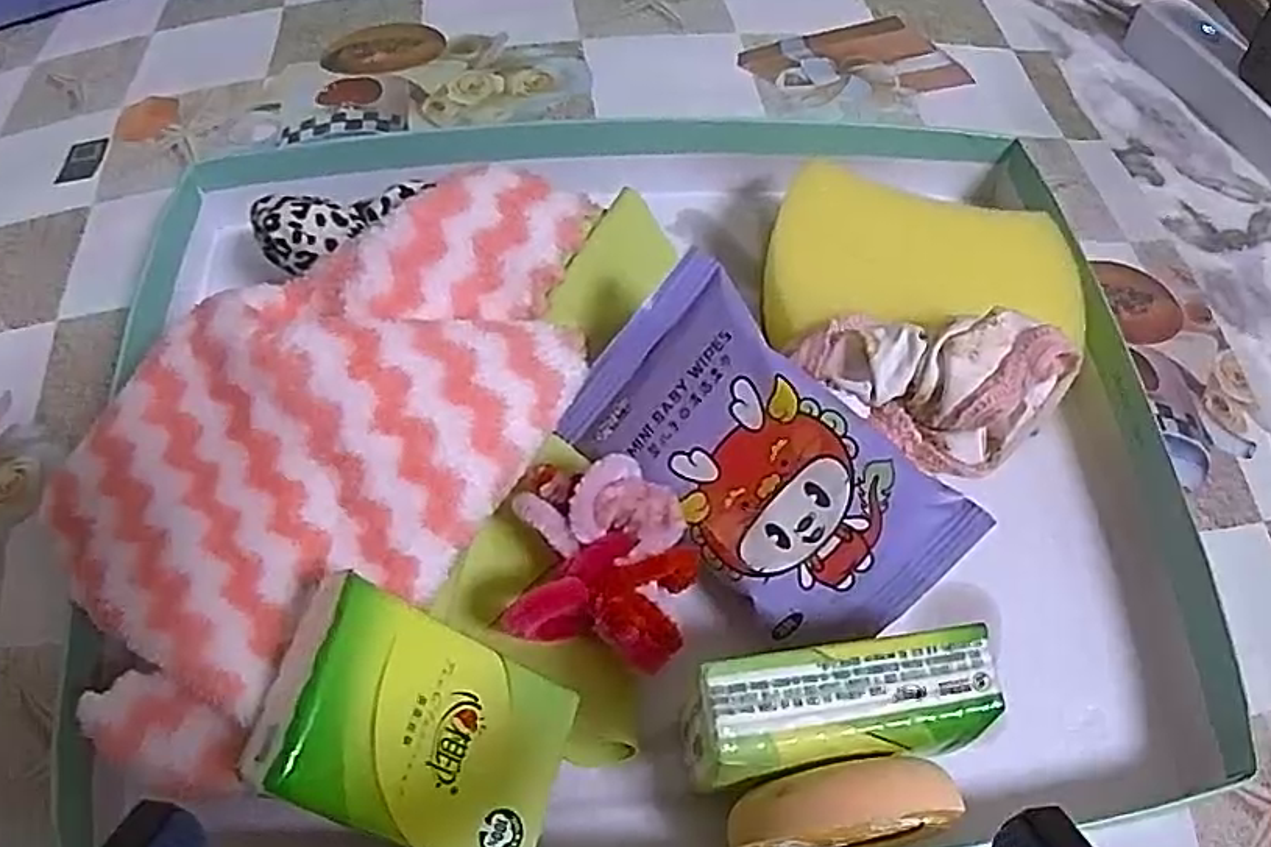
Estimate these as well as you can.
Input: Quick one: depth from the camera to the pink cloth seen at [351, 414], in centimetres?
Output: 21.0 centimetres from the camera.
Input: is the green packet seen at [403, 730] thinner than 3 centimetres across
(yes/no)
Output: no
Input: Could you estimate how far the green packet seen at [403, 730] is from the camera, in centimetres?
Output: I'd say 18.5 centimetres.
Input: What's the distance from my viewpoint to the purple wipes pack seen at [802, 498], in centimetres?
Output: Close to 22.2 centimetres.
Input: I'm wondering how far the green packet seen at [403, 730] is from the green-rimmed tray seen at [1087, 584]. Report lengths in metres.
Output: Best guess: 0.192 metres.
